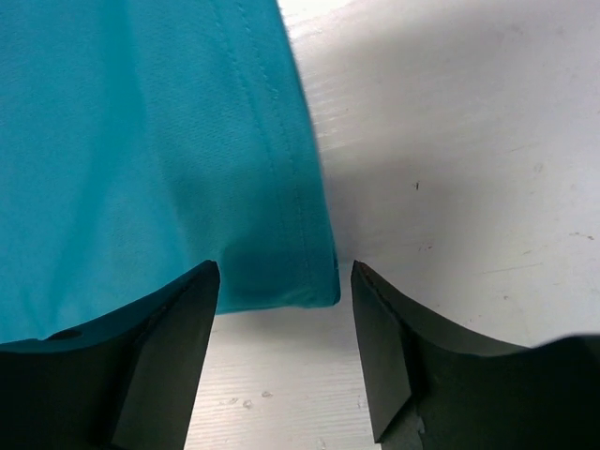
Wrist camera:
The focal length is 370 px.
Q: Let me know the depth of the surface at [183, 13].
A) 11.5 cm B) 7.7 cm C) 17.1 cm D) 25.4 cm
A: A
Q: For this image, determine the depth of the surface at [195, 112].
A) 12.9 cm B) 21.0 cm C) 33.9 cm
A: A
Q: If you stretched a string from the surface at [397, 323] straight to the surface at [440, 253], how long would it be?
A) 4.5 cm B) 7.0 cm
A: B
Q: Between the surface at [11, 100] and the surface at [397, 323], which is further from where the shot was taken?
A) the surface at [397, 323] B) the surface at [11, 100]
A: B
Q: What is the depth value of the surface at [440, 253]?
A) 30.7 cm B) 64.7 cm C) 14.6 cm
A: C
